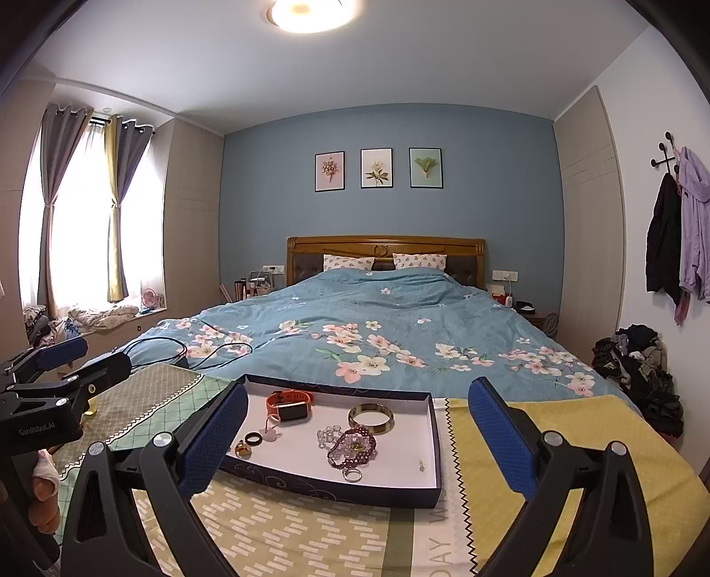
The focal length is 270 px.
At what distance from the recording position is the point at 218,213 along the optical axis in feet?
9.01

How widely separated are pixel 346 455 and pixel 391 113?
2.81 m

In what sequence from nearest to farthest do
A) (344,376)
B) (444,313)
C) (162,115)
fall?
(344,376), (444,313), (162,115)

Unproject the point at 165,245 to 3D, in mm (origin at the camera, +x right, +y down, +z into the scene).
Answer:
(-1786, -582, 2046)

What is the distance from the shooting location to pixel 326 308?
1204 millimetres

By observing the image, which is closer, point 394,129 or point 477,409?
point 477,409

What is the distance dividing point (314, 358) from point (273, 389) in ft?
0.88

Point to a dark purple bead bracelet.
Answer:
(353, 446)

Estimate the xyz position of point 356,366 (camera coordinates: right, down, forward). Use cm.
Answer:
(0.0, 14.8, 67.5)

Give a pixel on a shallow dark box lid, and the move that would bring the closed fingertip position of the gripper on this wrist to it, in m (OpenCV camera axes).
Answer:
[329,486], offset (-0.026, 0.129, 0.083)

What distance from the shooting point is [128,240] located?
6.041 feet

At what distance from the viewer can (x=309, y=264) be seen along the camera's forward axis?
2.50 meters

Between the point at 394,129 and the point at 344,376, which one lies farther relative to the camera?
the point at 394,129

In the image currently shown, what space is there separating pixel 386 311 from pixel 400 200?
55.74 inches

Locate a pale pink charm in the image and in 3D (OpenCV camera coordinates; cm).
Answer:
(271, 431), at (-10.9, 15.8, 31.1)

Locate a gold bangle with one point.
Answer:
[371,417]

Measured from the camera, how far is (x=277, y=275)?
270.9cm

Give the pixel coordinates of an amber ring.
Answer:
(242, 449)

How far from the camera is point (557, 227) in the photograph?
2.00m

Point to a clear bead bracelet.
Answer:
(328, 435)

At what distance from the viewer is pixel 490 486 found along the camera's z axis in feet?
0.71

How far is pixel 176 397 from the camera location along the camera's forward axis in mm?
371

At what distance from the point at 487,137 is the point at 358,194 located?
4.574 ft
